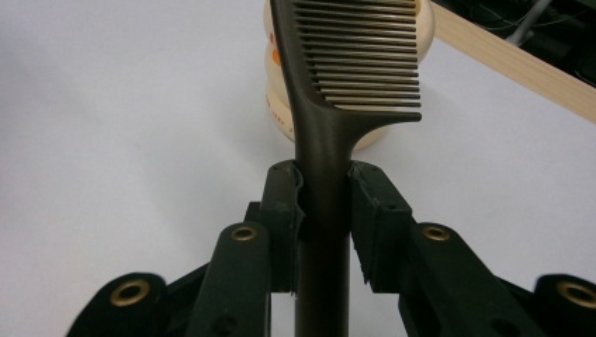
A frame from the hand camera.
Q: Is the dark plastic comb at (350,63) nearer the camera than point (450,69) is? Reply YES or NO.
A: YES
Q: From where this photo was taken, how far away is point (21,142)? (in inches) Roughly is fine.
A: 9in
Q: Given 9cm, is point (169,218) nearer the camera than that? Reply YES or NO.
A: NO
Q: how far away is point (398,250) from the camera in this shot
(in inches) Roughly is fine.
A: 3in
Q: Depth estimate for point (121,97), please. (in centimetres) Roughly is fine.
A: 25cm
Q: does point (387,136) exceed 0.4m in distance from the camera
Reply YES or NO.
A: NO
